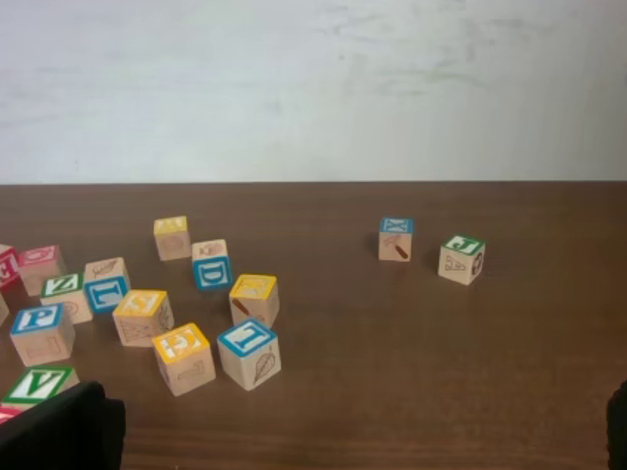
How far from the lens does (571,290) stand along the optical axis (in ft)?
1.334

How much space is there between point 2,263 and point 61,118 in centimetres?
25.0

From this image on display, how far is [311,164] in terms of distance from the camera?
0.628 m

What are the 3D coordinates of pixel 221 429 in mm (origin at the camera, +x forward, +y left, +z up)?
(302, 57, -121)

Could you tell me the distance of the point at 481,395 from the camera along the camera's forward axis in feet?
1.026

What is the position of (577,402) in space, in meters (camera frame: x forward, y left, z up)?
(0.302, -0.173, -0.110)

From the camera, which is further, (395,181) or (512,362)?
(395,181)

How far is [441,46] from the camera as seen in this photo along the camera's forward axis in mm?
544

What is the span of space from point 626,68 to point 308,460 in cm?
55.8

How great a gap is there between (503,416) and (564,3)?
1.497 ft

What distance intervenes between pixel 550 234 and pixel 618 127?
0.202 metres

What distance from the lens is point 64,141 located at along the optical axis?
63.4 cm

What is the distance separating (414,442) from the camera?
284mm

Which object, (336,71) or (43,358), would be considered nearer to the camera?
(43,358)

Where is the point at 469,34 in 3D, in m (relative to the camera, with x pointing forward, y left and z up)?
(0.535, -0.178, 0.228)

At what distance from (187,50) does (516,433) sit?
20.32 inches

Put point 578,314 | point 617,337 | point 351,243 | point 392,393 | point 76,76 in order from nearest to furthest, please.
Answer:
1. point 392,393
2. point 617,337
3. point 578,314
4. point 351,243
5. point 76,76

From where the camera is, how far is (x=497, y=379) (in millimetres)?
323

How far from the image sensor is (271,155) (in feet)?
2.052

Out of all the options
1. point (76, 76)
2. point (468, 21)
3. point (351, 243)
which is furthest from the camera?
point (76, 76)

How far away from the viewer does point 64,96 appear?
60.5 cm

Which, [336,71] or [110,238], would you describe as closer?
[110,238]

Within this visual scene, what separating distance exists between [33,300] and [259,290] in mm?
211
